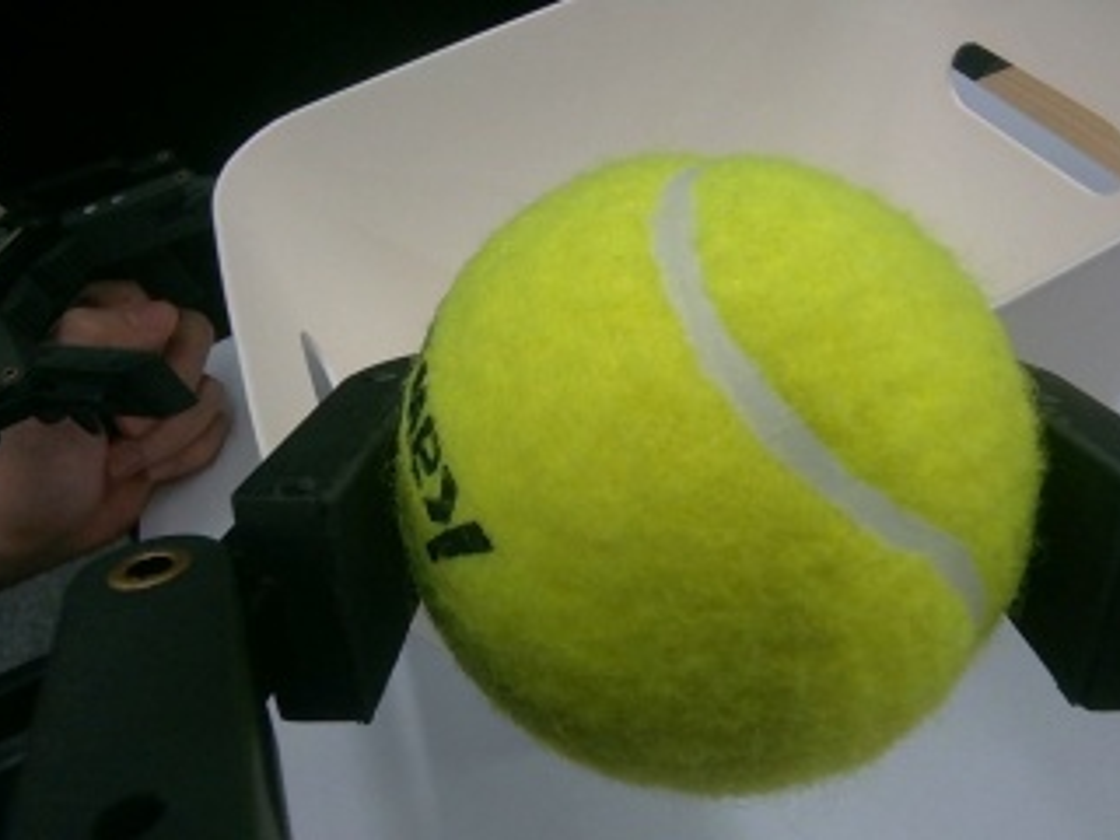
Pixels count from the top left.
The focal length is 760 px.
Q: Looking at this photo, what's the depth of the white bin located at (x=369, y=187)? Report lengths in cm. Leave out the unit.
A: 27
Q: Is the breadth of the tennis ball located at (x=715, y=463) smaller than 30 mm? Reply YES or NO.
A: NO
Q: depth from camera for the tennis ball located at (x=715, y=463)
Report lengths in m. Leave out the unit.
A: 0.06
